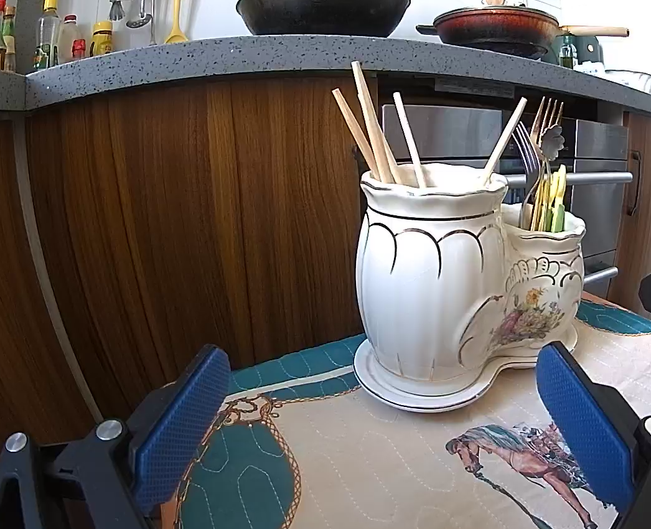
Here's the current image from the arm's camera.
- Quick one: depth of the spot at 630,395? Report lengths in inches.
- The depth is 8.1 in.
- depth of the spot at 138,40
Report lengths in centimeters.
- Maybe 76.4 cm.
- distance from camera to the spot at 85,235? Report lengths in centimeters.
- The depth is 41.5 cm.
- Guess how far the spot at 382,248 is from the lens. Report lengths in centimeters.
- I'd estimate 20.2 cm.
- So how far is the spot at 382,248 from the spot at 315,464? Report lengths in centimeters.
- Roughly 13.2 cm in a straight line.
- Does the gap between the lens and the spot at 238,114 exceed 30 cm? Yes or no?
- yes
